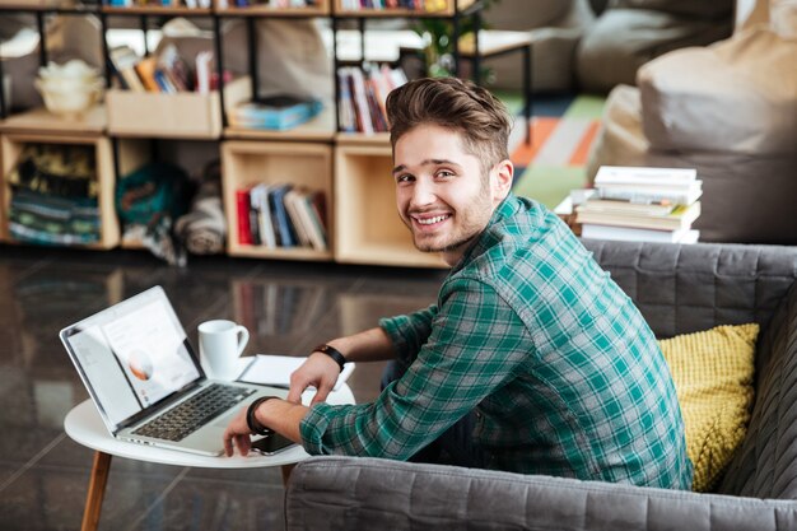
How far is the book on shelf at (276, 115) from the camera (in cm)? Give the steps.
Endpoints: (230, 112), (320, 112)
Actual size ≈ 37.4 cm
Size in pixels = 320 - 230 = 90 px
Focal length ≈ 1140 px
Distance from the camera = focal length × actual size / size in pixels = 1140 × 37.4 / 90 = 473.7 cm
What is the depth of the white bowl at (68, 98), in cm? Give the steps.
Endpoints: (35, 85), (102, 87)
Actual size ≈ 29.2 cm
Size in pixels = √((102 - 35)² + (87 - 85)²) = 67 px
Distance from the camera = focal length × actual size / size in pixels = 1140 × 29.2 / 67 = 496.8 cm
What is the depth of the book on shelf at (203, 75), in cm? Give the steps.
Endpoints: (204, 51), (201, 94)
Actual size ≈ 18.1 cm
Size in pixels = √((204 - 201)² + (94 - 51)²) = 43 px
Distance from the camera = focal length × actual size / size in pixels = 1140 × 18.1 / 43 = 479.9 cm
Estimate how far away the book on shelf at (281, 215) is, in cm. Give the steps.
Endpoints: (279, 185), (285, 246)
Actual size ≈ 26.2 cm
Size in pixels = √((285 - 279)² + (246 - 185)²) = 61 px
Distance from the camera = focal length × actual size / size in pixels = 1140 × 26.2 / 61 = 489.6 cm
